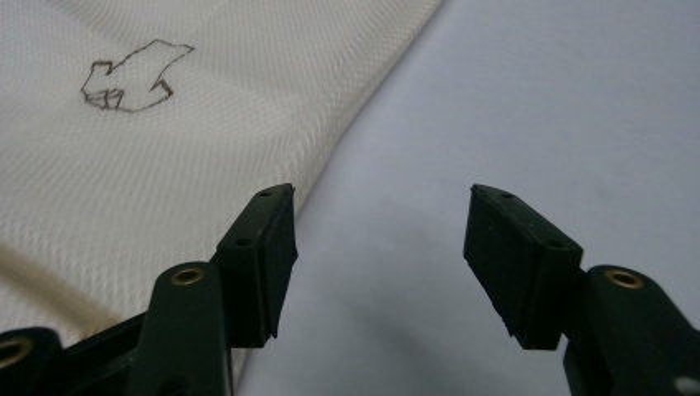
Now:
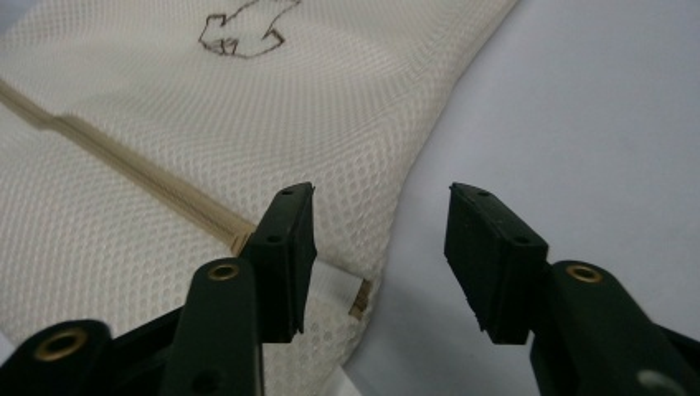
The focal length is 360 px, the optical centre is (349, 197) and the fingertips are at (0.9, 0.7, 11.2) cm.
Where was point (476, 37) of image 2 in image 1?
[366, 84]
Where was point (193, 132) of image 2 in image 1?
[72, 204]
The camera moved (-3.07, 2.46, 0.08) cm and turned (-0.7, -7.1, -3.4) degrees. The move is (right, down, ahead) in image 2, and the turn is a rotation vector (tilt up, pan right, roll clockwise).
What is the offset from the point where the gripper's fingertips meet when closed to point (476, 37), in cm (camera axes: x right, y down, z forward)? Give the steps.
Match in image 1: (366, 84)
Lens distortion: small
Corrected for the turn = (366, 84) rotated by (0.7, 7.1, 3.4) degrees = (418, 80)
Parallax in x = 418 − 476 = -58 px
Pixels from centre = 418 − 349 = 69 px
Depth = (focal length × move right − pixels from centre × move ahead) ÷ parallax = (360 × (-3.07) − 69 × 0.08) ÷ (-58) = (-1105.2 − 5.52) ÷ (-58) = -1110.72 ÷ (-58) = 19.2 cm
Right of the camera ≈ 6.9 cm
Down from the camera ≈ -8.7 cm
From the fingertips = (right, down, depth) − fingertips = (6.9, -8.7, 19.2) − (0.9, 0.7, 11.2) = (6.0, -9.4, 8.0) cm
Is that point where the fingertips would close? no
